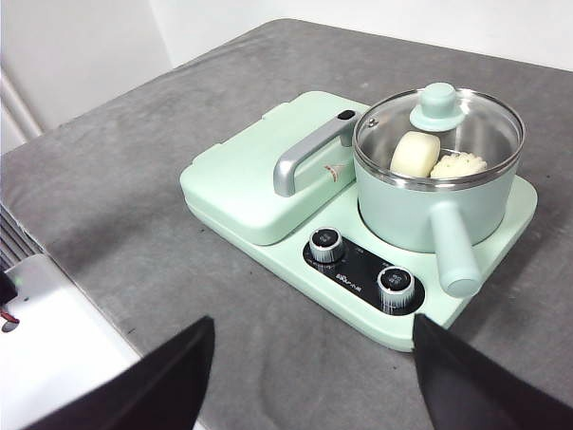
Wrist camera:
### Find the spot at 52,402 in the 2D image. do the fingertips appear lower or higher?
Higher

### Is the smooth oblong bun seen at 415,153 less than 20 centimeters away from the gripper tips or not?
Nope

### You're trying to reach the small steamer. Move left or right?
Right

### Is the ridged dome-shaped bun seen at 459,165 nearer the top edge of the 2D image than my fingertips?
Yep

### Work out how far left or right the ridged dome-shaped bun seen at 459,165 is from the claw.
14.1 centimeters to the right

